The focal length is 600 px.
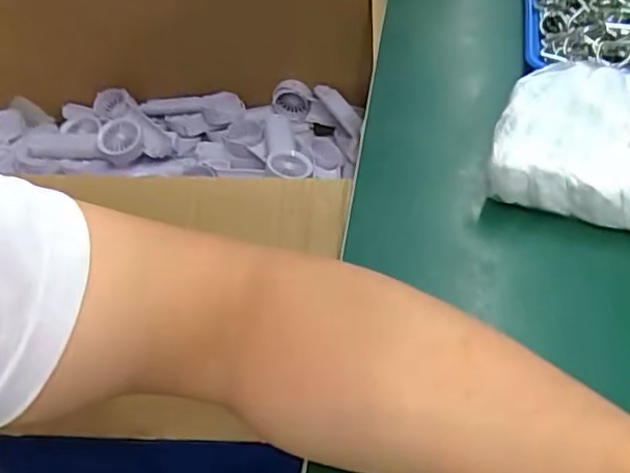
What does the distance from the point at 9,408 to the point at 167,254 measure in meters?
0.09

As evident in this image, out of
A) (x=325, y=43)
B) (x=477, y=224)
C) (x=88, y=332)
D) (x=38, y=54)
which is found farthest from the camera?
(x=38, y=54)

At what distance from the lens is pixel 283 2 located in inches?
33.01

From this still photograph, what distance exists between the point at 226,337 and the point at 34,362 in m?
0.08

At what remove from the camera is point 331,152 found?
0.88 metres

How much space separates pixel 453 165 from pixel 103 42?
2.279ft

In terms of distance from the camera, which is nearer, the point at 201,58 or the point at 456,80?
the point at 456,80

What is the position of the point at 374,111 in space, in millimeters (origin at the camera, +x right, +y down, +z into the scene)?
(56, -114, 547)

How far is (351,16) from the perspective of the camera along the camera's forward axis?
33.09 inches

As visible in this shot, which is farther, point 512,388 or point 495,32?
point 495,32

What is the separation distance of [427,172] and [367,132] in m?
0.07

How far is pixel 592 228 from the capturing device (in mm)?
404

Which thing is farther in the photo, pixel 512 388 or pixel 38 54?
pixel 38 54

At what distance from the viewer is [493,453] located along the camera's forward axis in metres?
0.24

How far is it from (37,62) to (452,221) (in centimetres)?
82.8

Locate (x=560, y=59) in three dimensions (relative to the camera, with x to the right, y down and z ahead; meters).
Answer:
(0.224, -0.161, 0.517)

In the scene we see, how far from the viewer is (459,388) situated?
0.848 feet

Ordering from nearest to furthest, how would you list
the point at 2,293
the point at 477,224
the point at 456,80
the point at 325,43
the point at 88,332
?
the point at 2,293 < the point at 88,332 < the point at 477,224 < the point at 456,80 < the point at 325,43

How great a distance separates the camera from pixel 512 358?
26.7 centimetres

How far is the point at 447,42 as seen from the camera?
23.75 inches

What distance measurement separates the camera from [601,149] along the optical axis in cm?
40.2

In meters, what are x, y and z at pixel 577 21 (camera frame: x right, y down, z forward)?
(0.260, -0.214, 0.562)

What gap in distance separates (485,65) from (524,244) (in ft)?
0.76
